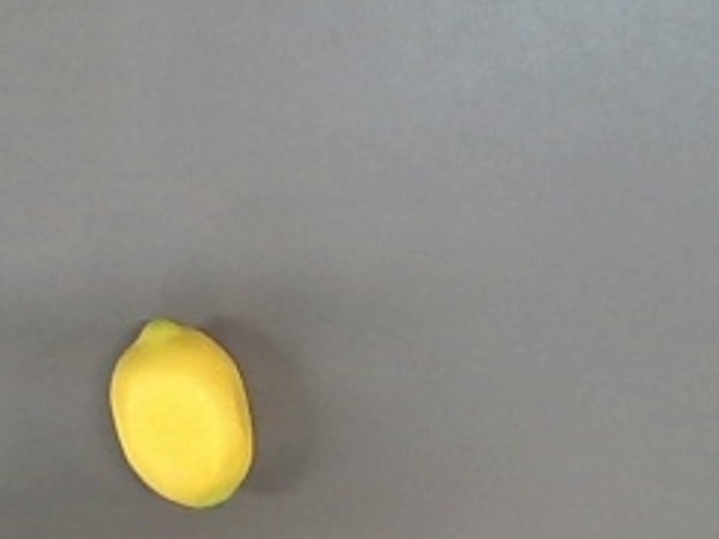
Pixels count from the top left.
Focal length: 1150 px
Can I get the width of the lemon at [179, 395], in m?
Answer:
0.061
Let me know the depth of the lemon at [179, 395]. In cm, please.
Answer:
52.0
